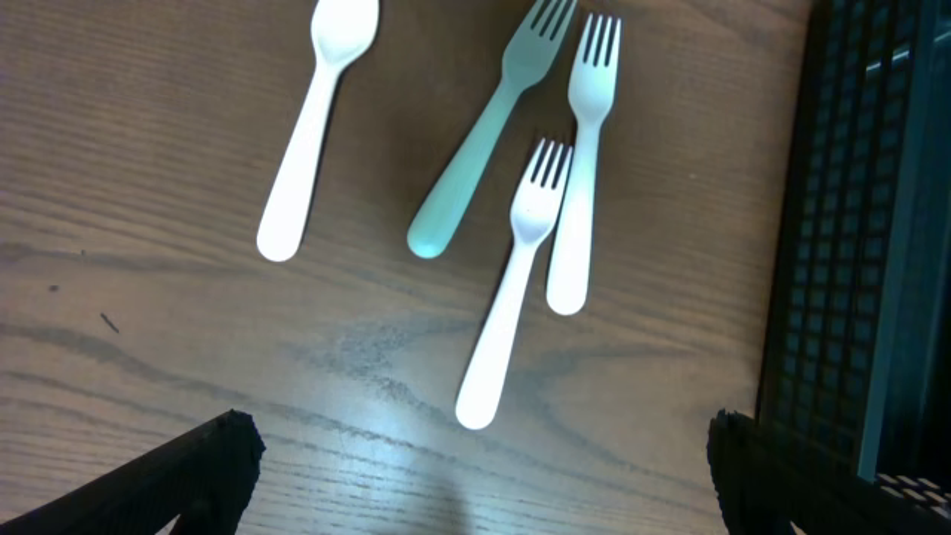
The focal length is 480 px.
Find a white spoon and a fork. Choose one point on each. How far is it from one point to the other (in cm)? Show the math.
White spoon: at (345, 21), depth ≈ 25.4 cm
Fork: at (540, 192), depth ≈ 26.4 cm
Difference in the image plane ≈ 13.7 cm
Depth difference = 26.4 - 25.4 = 1.0 cm
Total distance = √(difference in the image plane² + depth difference²) = √(13.7² + 1.0²) = 13.7 cm
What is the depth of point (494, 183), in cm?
26.7
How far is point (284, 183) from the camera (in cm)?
25.7
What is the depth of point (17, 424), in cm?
25.3
